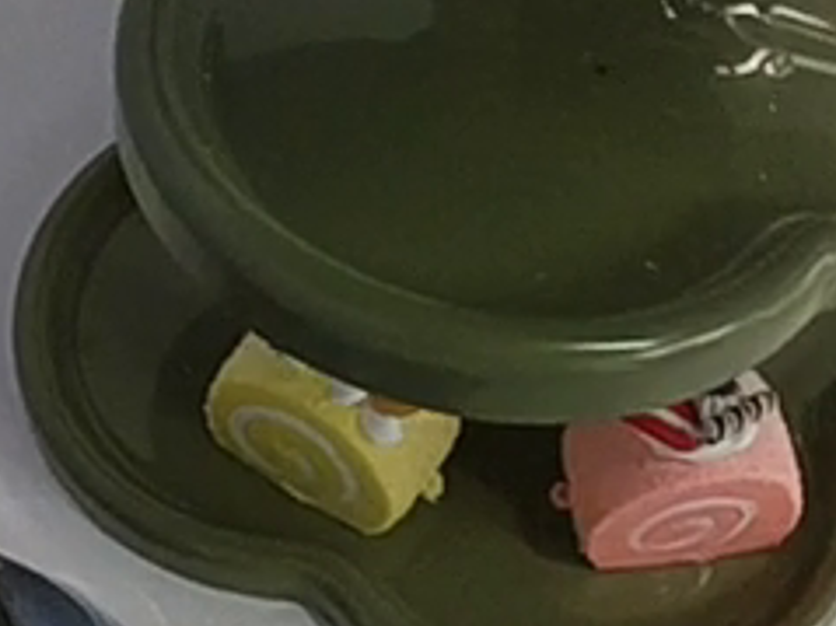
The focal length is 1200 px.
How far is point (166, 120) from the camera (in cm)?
19.5
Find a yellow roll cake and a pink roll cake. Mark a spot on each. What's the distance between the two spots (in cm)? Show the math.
Yellow roll cake: pixel (330, 428), depth ≈ 27.2 cm
Pink roll cake: pixel (687, 473), depth ≈ 27.1 cm
Difference in the image plane ≈ 8.3 cm
Depth difference = 27.2 - 27.1 = 0.1 cm
Total distance = √(difference in the image plane² + depth difference²) = √(8.3² + 0.1²) = 8.3 cm
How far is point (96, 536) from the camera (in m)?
0.296
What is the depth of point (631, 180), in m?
0.214
